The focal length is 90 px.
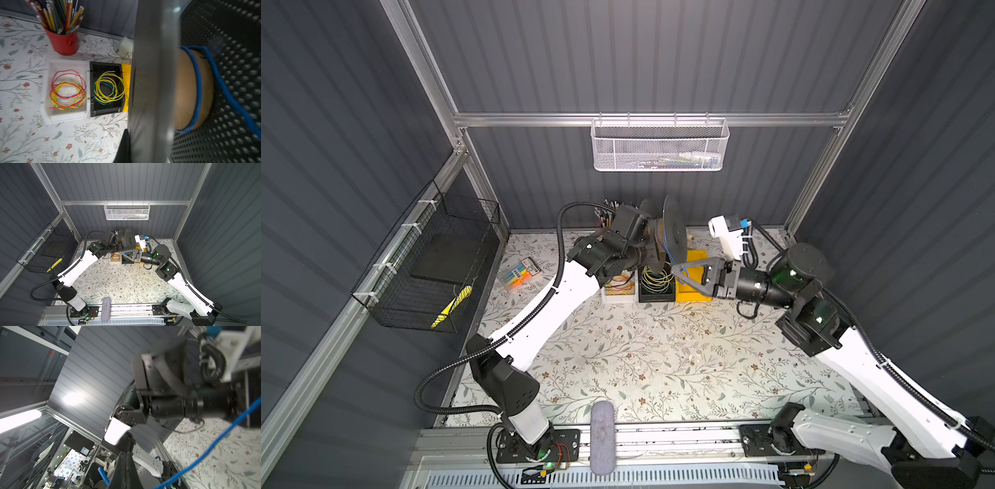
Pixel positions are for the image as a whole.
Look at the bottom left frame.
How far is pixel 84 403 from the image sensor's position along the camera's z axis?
711 mm

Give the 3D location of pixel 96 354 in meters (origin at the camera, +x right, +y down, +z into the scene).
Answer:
(-0.203, -0.332, 0.633)

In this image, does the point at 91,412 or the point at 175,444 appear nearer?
the point at 175,444

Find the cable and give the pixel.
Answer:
(211,445)

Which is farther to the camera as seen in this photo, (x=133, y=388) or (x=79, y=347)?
(x=79, y=347)

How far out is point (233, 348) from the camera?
0.405 ft

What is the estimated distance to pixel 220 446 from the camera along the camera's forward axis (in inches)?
16.31

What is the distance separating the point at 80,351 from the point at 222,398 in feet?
2.467

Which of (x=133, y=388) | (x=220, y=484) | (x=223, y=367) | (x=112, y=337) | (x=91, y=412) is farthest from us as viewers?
(x=91, y=412)

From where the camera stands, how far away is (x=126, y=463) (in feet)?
0.249

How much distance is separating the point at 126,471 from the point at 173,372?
10.9cm

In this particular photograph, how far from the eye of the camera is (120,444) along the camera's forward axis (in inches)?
14.55

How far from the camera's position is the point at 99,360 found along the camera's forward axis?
0.642 meters

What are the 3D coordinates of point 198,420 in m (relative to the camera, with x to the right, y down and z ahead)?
(0.117, 0.023, 0.148)

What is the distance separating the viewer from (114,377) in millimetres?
668

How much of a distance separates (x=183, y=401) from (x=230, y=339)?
0.096m

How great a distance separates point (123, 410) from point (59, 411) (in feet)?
2.470

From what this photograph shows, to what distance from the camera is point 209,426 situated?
50.1 cm
